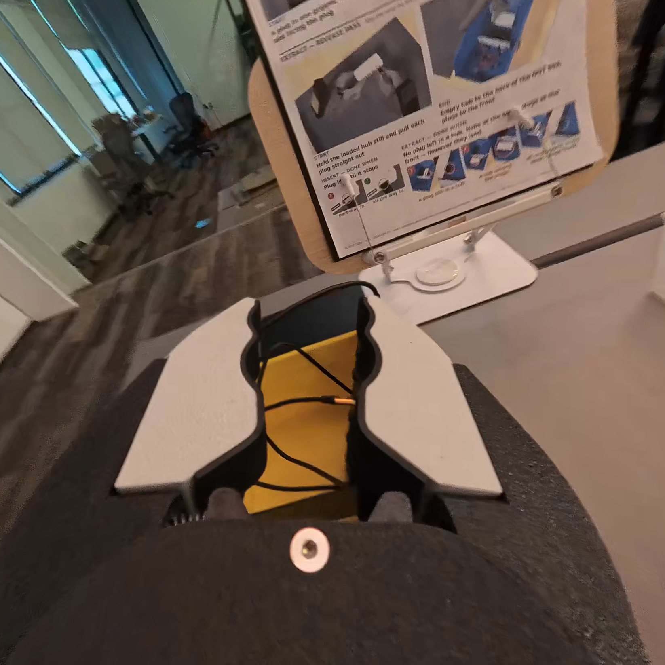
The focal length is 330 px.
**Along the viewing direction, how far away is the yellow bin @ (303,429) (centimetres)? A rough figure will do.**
About 41 cm.

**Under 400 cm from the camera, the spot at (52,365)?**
Yes

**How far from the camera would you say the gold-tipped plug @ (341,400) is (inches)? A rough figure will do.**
12 in from the camera.

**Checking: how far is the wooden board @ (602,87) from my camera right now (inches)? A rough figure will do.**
Roughly 13 in from the viewpoint.

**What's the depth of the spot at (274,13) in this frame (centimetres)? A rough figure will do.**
The depth is 28 cm.

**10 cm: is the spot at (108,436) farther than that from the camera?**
No

